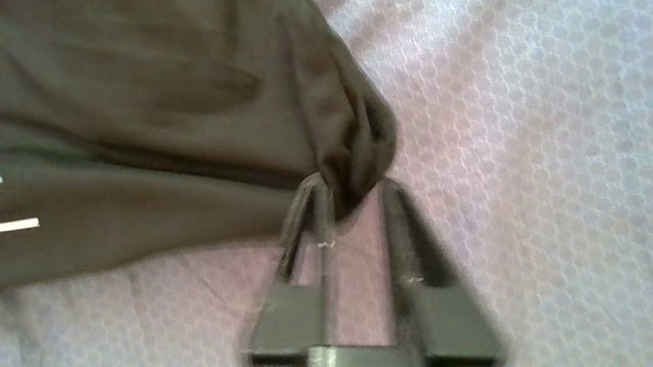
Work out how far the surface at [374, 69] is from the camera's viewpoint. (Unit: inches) 6.3 in
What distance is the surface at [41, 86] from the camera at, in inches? 5.8 in
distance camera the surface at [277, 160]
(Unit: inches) 5.3 in
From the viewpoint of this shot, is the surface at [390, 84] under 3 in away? No
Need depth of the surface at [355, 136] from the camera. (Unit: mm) 129 mm
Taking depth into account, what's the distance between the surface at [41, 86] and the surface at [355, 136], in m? 0.144 m
